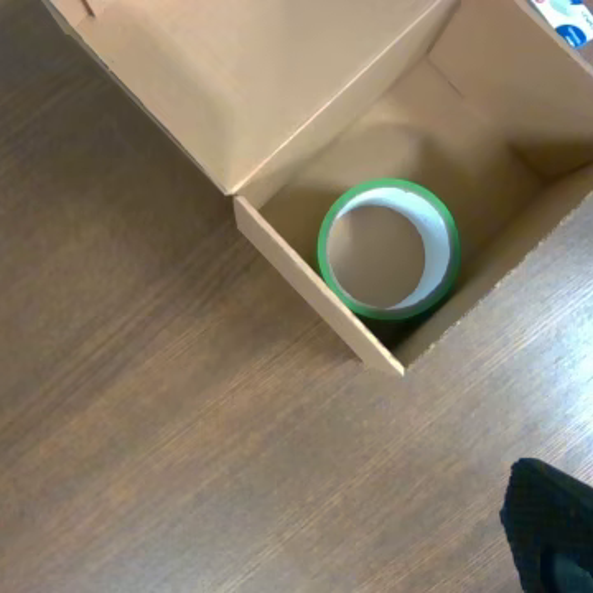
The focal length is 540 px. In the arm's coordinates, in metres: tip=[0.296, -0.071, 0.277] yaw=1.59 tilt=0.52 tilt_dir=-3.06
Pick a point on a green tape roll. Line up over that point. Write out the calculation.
Green tape roll: pixel (394, 195)
Going straight down, the gripper lands at: (264, 370)
Offset right in the picture ≈ 0.085 m
Offset up in the picture ≈ 0.118 m
Picture right, in the arm's axes = (cos(yaw), sin(yaw)) = (cos(1.59), sin(1.59)) = (-0.019, 1.000)
Picture up, in the arm's axes = (-sin(yaw), cos(yaw)) = (-1.000, -0.019)
Move = offset right * picture right + offset up * picture up = 0.085 * (-0.019, 1.000) + 0.118 * (-1.000, -0.019) = (-0.120, 0.083) m
Target = tip + move = (0.296, -0.071) + (-0.120, 0.083) = (0.176, 0.012) m
Length of the move = sqrt((-0.120)^2 + 0.083^2) = 0.146 m
Lined up already (within 0.02 m)? 0.146 >= 0.02, so no
